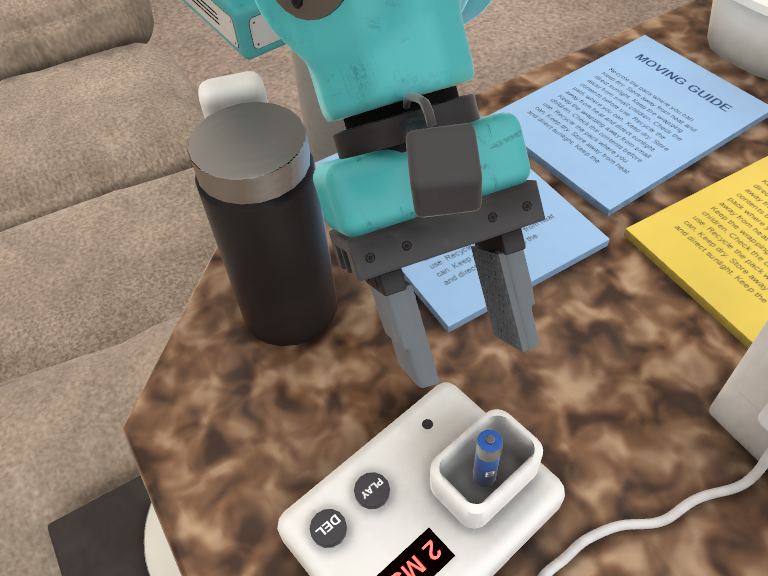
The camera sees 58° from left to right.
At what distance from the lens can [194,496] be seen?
0.461 m

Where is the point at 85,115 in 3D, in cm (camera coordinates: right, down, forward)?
(-58.8, -34.0, 137.3)

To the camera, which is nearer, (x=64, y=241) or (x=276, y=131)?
(x=276, y=131)

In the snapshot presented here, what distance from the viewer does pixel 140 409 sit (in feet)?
1.650

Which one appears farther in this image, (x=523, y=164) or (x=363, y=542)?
(x=363, y=542)

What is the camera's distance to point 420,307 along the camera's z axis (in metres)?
0.547

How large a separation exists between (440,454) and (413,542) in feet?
0.174

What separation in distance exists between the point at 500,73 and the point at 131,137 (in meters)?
1.272

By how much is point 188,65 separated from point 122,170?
111.7cm

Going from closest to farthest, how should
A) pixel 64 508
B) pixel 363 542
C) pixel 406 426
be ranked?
pixel 363 542, pixel 406 426, pixel 64 508

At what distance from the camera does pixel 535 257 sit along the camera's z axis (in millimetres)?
561

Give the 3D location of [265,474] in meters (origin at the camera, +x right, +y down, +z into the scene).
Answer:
(-0.079, 0.125, 0.468)

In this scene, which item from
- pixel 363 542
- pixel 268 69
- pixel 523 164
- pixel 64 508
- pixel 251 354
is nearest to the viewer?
pixel 523 164

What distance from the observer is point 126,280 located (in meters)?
1.110

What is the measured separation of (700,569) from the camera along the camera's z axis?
417 millimetres

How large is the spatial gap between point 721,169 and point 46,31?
4.635 ft

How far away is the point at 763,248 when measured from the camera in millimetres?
556

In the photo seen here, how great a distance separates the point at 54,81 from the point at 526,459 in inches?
54.86

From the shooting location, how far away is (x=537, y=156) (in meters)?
0.638

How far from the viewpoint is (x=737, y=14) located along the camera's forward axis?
682mm

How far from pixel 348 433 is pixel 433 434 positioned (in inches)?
2.65

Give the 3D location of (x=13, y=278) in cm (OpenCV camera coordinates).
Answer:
(-59.4, -1.5, 111.7)

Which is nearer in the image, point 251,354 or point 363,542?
point 363,542
